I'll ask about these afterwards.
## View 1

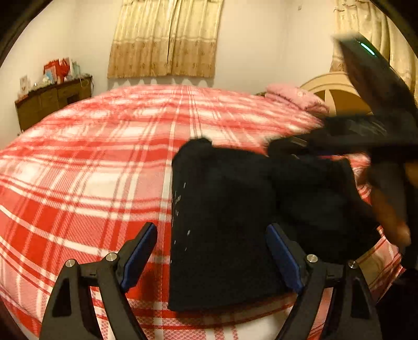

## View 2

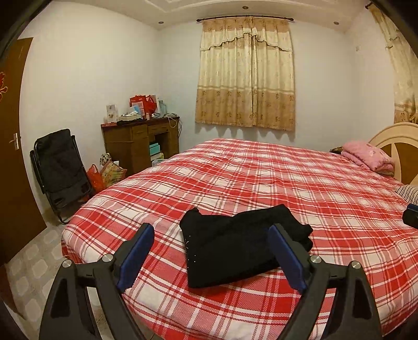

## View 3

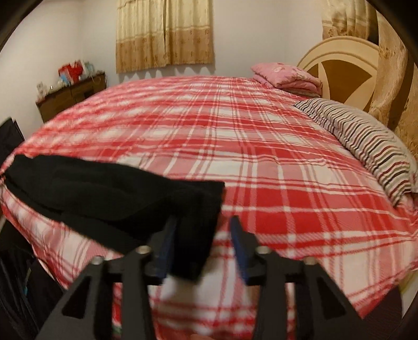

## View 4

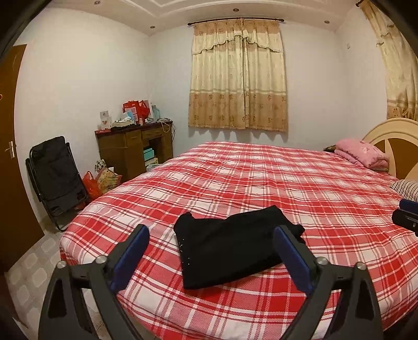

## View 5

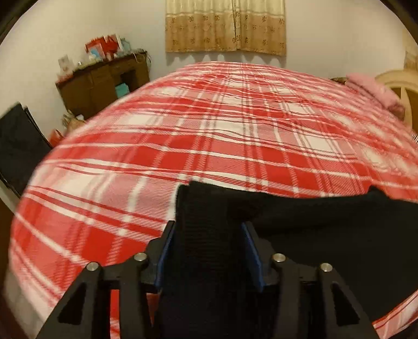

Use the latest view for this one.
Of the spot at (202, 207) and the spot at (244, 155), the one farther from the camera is the spot at (244, 155).
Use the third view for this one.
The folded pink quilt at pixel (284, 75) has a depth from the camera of 33.6 inches.
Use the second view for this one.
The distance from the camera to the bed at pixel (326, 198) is 19.8 inches.
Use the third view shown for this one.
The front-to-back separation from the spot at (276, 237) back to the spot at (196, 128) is 10.7 inches.
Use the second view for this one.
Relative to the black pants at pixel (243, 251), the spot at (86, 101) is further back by 43.8 inches.
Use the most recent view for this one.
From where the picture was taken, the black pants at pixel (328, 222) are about 4.9 inches away.
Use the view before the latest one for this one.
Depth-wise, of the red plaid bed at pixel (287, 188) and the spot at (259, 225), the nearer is the spot at (259, 225).
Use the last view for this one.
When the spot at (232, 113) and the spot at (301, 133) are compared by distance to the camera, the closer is the spot at (301, 133).
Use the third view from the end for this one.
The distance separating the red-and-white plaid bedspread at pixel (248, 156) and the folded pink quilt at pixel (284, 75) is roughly 37.7 inches.
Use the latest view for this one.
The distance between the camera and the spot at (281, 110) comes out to 13.7 inches.
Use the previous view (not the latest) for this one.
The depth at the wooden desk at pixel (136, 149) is 72.9 inches.
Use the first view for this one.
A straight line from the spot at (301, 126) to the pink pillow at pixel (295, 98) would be 29.3 inches long.
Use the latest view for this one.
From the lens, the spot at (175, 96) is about 14.7 inches away.
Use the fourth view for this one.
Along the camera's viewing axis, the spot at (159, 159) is 98.7 inches out.
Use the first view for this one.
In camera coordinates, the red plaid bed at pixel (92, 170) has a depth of 6.9 inches.
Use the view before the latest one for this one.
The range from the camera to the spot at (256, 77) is 77.3 inches.
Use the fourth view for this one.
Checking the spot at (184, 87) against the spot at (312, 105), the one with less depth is the spot at (312, 105).
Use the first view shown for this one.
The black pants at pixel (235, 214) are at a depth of 4.6 inches.
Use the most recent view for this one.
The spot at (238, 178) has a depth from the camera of 7.0 inches.
